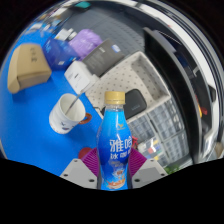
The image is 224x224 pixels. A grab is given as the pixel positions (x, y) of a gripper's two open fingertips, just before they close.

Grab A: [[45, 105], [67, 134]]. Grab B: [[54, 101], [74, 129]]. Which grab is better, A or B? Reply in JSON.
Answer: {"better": "B", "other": "slips"}

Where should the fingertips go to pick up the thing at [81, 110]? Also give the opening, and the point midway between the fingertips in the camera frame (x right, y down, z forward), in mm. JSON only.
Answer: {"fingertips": [[54, 104], [76, 125]], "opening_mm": 90, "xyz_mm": [-134, 10, 222]}

